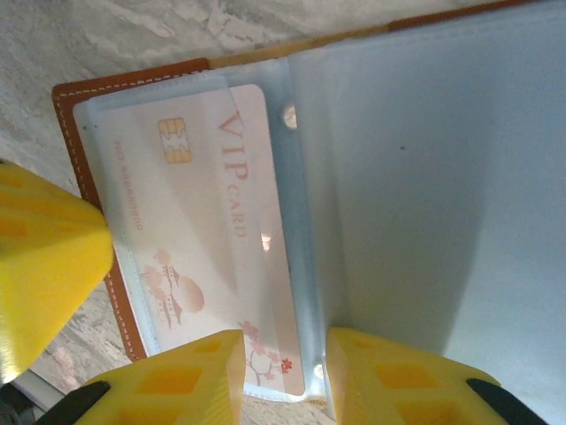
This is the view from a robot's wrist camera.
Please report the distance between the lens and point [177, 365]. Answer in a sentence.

The distance from the camera to point [177, 365] comes out to 7 cm.

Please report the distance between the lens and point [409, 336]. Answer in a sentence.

The distance from the camera to point [409, 336] comes out to 8 cm.

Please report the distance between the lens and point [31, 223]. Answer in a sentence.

The distance from the camera to point [31, 223] comes out to 9 cm.

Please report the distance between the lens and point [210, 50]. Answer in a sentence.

The distance from the camera to point [210, 50] comes out to 9 cm.

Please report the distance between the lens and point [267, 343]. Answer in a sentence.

The distance from the camera to point [267, 343] comes out to 10 cm.

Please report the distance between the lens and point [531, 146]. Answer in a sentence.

The distance from the camera to point [531, 146] comes out to 6 cm.

